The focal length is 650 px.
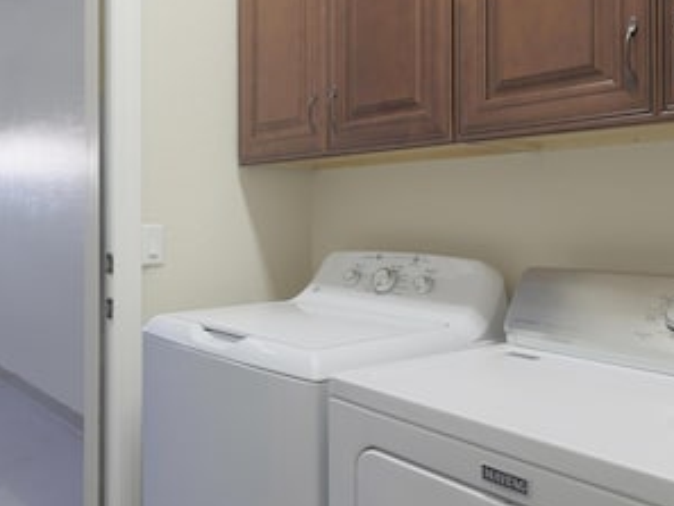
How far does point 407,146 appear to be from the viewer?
1539 mm

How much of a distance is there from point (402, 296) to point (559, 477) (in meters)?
0.90

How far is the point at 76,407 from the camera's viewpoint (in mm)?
3504

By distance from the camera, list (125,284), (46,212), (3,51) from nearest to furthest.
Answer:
(125,284) → (46,212) → (3,51)

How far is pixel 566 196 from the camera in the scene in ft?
5.30

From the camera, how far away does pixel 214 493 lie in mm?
1376

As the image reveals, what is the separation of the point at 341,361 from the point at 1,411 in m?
3.46

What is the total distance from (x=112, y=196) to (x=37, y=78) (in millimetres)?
2620

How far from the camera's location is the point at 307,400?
3.81ft

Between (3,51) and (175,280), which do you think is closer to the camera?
(175,280)

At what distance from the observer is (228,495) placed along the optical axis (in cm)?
134

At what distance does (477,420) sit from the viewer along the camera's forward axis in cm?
93

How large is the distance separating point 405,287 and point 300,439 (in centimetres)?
66

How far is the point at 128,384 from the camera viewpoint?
5.87ft

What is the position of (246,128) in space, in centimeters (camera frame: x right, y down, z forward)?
(-29, -39, 199)

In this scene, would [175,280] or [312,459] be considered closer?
[312,459]

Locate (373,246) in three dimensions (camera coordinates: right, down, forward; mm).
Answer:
(107, -23, 2063)

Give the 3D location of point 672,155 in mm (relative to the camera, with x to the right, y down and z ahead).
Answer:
(707, -209, 1442)

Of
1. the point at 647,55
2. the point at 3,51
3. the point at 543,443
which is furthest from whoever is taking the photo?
the point at 3,51

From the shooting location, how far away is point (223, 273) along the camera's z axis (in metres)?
2.02

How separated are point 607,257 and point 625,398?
540 mm

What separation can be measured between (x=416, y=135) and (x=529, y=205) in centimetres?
38

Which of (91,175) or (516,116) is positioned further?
(91,175)
